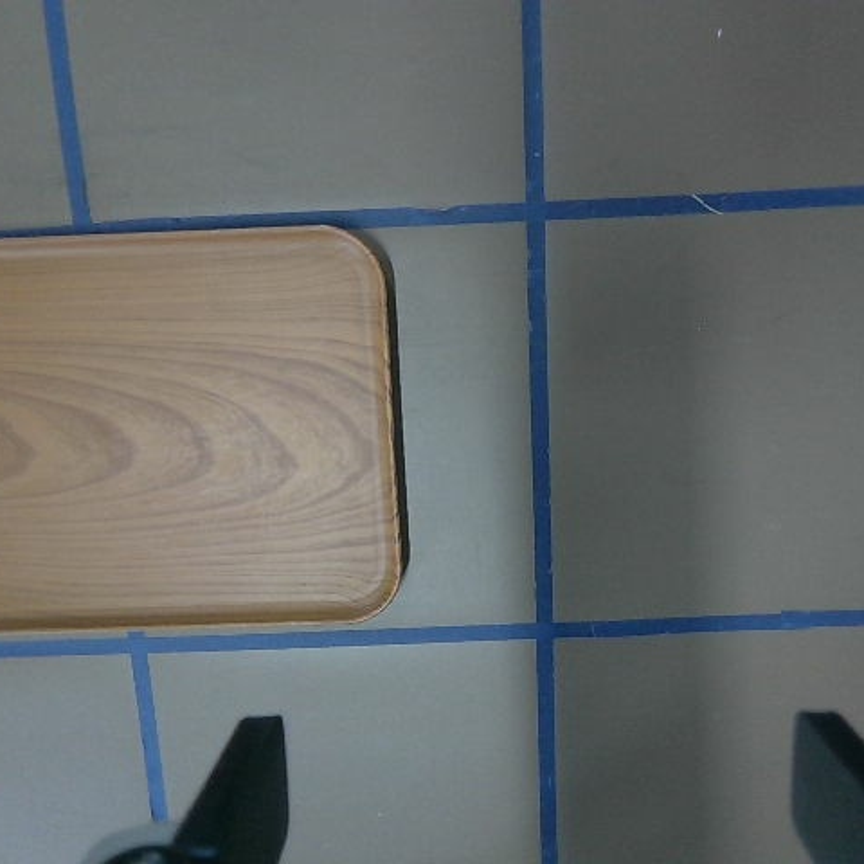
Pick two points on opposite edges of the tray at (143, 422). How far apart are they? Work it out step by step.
Actual size: about 22.4 cm
Edge pixels: (135, 234), (146, 623)
Size in the image = sqrt((146 - 135)^2 + (623 - 234)^2) = 389 px
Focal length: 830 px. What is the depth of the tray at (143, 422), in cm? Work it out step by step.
Distance = focal length * actual size / size in the image = 830 * 22.4 / 389 = 47.8 cm
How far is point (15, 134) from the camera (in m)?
0.439
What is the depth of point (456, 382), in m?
0.465
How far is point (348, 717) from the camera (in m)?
0.508
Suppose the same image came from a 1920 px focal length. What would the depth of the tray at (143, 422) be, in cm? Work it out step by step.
Distance = focal length * actual size / size in the image = 1920 * 22.4 / 389 = 110.6 cm
